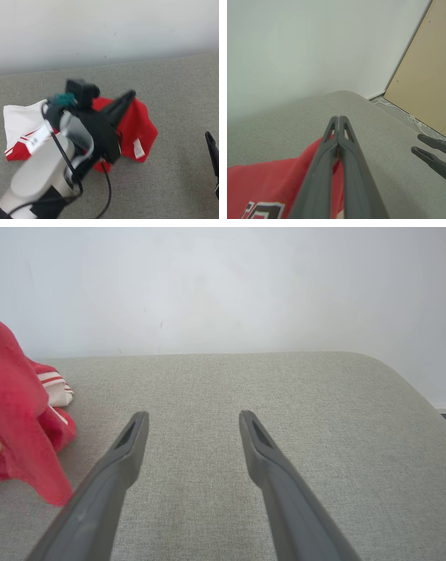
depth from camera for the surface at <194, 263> 0.432 m.
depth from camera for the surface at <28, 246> 0.384 m.
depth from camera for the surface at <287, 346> 0.562 m.
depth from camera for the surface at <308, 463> 0.240 m.
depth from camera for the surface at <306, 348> 0.568 m.
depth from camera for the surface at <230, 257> 0.430 m.
